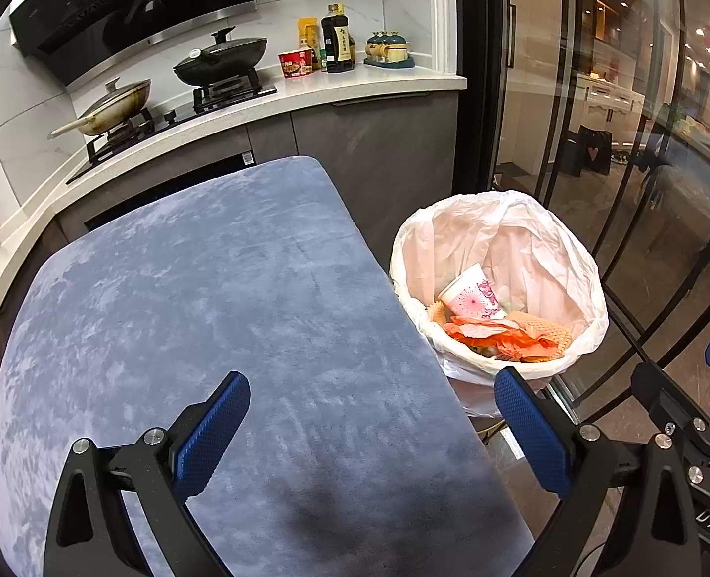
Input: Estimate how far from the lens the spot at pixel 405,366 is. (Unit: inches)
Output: 9.0 inches.
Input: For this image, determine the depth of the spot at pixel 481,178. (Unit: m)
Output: 0.873 meters.
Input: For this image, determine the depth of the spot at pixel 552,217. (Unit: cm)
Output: 32.7 centimeters.
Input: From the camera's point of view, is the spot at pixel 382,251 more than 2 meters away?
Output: Nope.
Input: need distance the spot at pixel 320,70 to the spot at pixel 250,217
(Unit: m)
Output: 0.922 meters.
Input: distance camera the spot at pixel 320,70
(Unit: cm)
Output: 94.3 centimeters.
